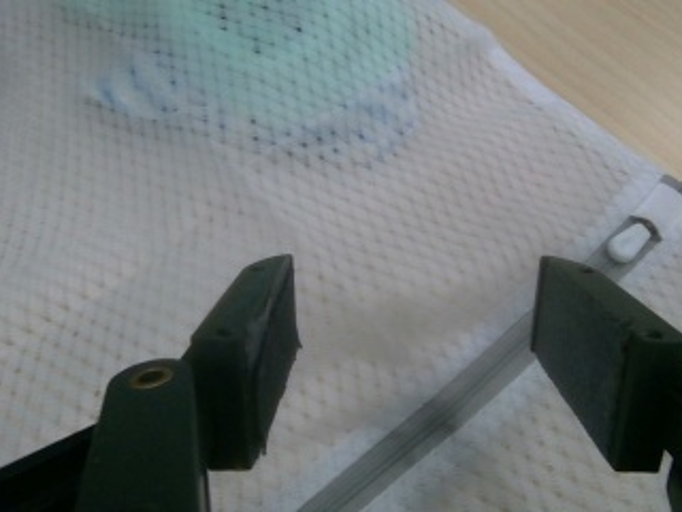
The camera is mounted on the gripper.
[request] Does this frame include the zipper? Yes or no?
[reply] yes
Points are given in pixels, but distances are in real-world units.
[request] Distance from the spot at (425, 408) to the spot at (171, 150)?
[reply] approx 14.6 centimetres
[request] Find the depth of the spot at (141, 116).
[reply] Roughly 20.9 centimetres.
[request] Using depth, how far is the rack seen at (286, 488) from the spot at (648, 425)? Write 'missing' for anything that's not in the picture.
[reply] missing
